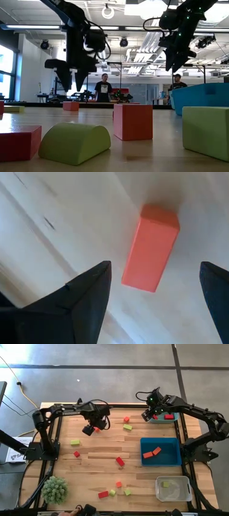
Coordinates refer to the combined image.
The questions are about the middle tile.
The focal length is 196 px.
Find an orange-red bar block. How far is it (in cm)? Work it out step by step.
Pixel: (151, 247)
Edges: (132, 242), (170, 253)
Span in pixels = √((170 − 132)² + (253 − 242)²) = 40 px
Real span ≈ 2.8 cm
Distance from the camera = focal length × real span / span in pixels = 196 × 2.8 / 40 = 13.7 cm
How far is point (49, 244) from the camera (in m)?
0.184
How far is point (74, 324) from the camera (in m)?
0.060
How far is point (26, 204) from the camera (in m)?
0.169
